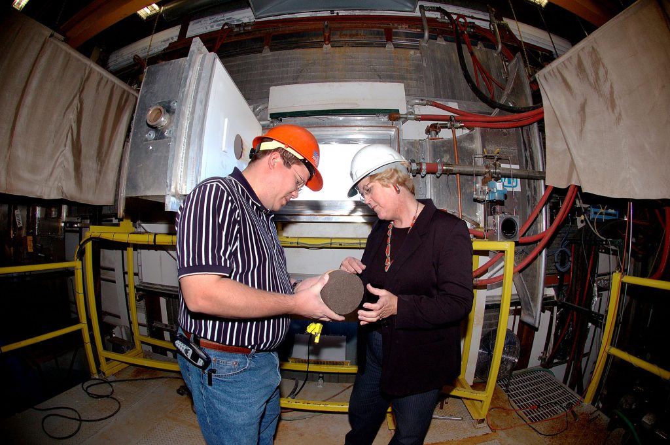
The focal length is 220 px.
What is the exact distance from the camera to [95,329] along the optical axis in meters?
2.87

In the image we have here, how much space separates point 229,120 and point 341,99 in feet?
5.94

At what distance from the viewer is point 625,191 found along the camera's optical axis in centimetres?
199

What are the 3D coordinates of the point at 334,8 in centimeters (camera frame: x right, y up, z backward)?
(-1, 305, -316)

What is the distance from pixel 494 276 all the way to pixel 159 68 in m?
4.18

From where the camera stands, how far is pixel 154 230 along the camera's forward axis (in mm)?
3547

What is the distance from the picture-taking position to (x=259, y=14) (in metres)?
3.22

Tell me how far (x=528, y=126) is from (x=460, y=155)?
1103mm

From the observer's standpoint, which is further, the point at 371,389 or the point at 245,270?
the point at 371,389

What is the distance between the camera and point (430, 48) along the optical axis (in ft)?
10.9

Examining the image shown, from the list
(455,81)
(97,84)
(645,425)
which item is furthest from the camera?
(455,81)

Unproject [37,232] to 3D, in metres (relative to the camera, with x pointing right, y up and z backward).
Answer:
(-5.83, -0.19, -4.35)

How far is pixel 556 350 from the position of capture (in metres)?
3.54

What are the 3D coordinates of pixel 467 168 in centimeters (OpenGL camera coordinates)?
(160, 65, -267)

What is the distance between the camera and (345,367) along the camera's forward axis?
8.93 feet

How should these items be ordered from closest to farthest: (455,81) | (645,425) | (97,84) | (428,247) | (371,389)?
(428,247)
(371,389)
(645,425)
(97,84)
(455,81)

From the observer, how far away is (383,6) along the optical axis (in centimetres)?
315

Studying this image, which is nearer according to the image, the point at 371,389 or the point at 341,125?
the point at 371,389

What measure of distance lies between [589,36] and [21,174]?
5625 millimetres

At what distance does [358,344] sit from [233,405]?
2.78 ft

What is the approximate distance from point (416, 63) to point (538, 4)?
233cm

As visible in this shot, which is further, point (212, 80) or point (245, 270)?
point (212, 80)

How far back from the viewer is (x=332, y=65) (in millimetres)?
3248
